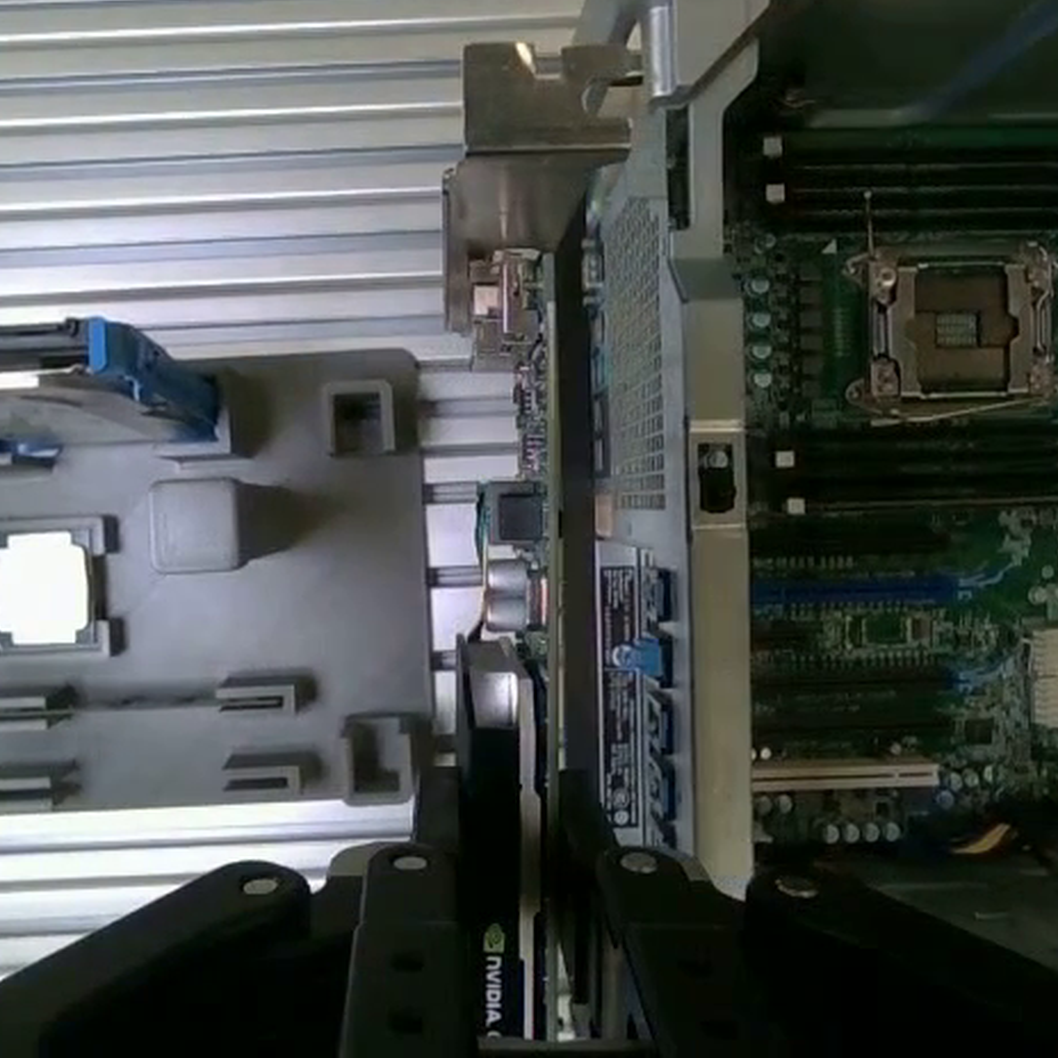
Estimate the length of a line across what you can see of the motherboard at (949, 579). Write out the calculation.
True size: about 31.6 cm
Edge pixels: (949, 131), (949, 847)
Size in pixels = 847 - 131 = 716 px
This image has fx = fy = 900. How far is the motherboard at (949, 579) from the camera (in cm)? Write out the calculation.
Distance from the camera = focal length * true size / size in pixels = 900 * 31.6 / 716 = 39.7 cm
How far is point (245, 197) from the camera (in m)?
0.421
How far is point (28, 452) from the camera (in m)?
0.395
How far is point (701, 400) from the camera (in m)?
0.252
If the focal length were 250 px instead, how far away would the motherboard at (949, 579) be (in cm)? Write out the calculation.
Distance from the camera = focal length * true size / size in pixels = 250 * 31.6 / 716 = 11.0 cm
